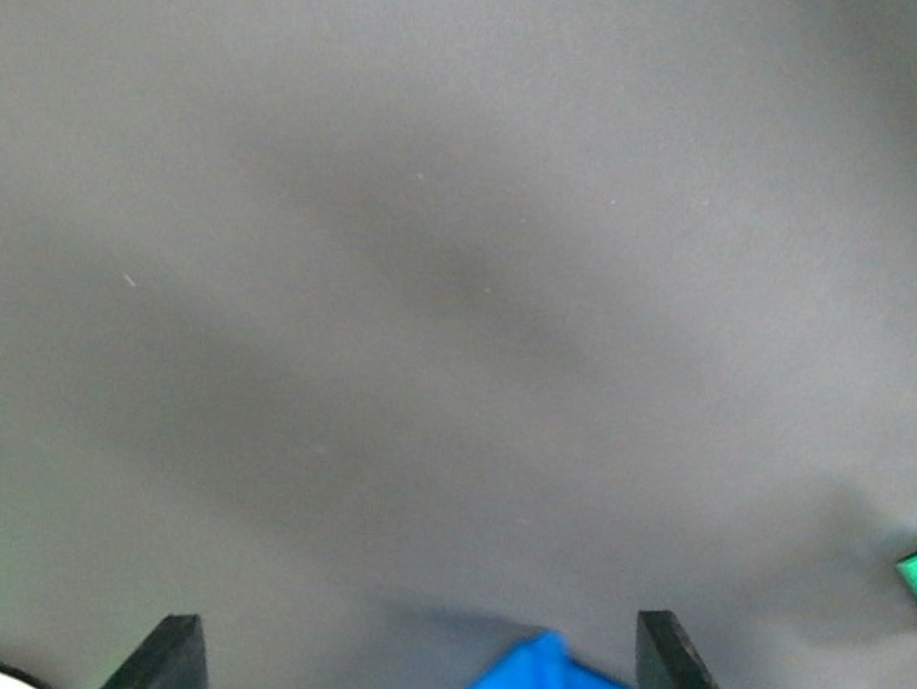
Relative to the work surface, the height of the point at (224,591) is 0.000 m.
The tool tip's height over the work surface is 0.300 m.
